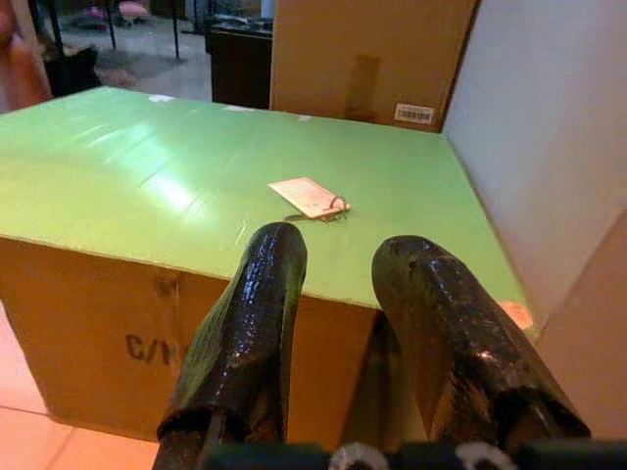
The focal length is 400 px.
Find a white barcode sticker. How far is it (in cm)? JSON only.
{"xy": [415, 115], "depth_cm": 72.2}
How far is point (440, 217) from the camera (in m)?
0.422
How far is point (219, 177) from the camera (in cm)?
44.6
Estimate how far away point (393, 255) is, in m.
0.090
